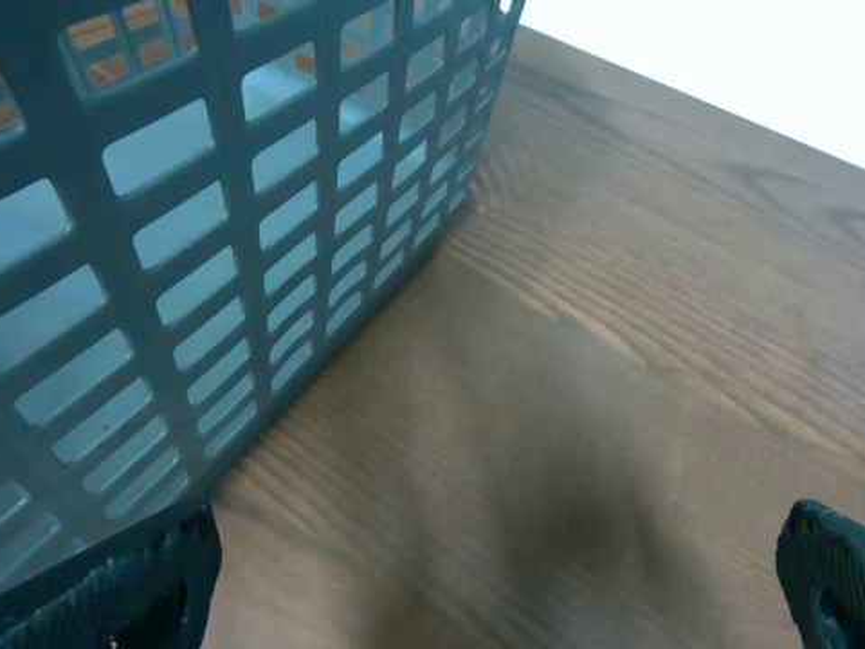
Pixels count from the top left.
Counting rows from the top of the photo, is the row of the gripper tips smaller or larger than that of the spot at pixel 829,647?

smaller

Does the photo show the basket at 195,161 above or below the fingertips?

above

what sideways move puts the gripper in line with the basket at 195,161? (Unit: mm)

67 to the left

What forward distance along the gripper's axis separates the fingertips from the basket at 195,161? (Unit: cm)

6.4

